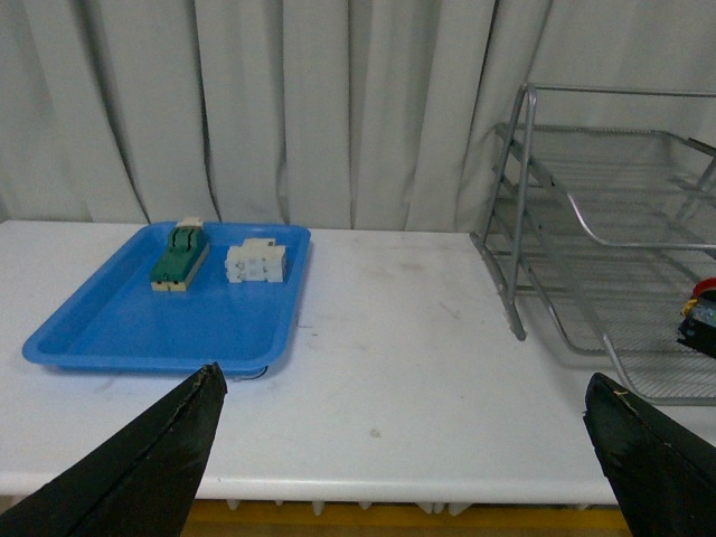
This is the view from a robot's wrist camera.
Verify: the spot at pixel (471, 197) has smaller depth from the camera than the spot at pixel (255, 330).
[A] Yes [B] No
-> B
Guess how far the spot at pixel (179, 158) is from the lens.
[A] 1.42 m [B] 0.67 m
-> B
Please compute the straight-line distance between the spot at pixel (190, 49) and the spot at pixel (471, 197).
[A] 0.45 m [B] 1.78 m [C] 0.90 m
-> A
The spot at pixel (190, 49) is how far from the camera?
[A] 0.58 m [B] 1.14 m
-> A
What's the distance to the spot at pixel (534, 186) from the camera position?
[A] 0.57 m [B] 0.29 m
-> A
